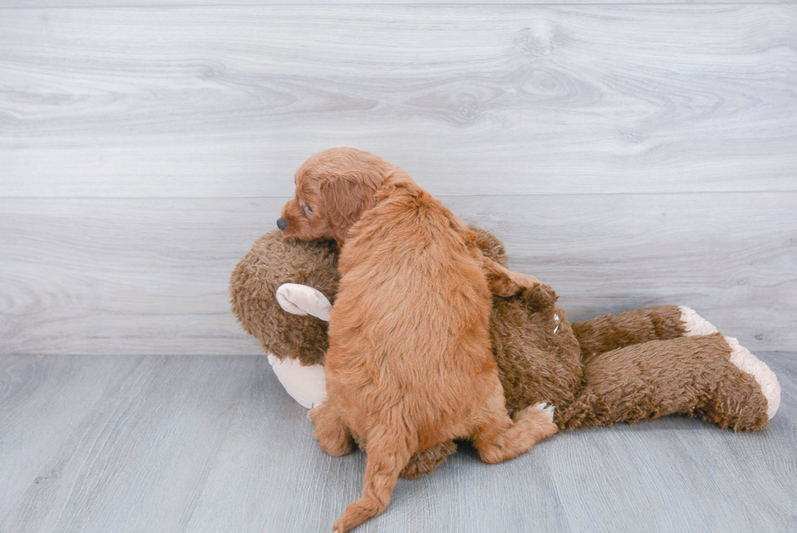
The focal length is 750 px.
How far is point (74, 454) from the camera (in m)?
0.69
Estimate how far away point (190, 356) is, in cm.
85.6
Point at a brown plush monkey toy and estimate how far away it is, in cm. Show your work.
Pixel: (523, 350)
Edges: (234, 301), (779, 395)
Span in pixels = √((779 − 234)² + (395 − 301)²) = 553 px
Physical span ≈ 51.0 cm
Depth = focal length × physical span / span in pixels = 750 × 51.0 / 553 = 69.2 cm
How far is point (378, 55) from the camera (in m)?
0.74
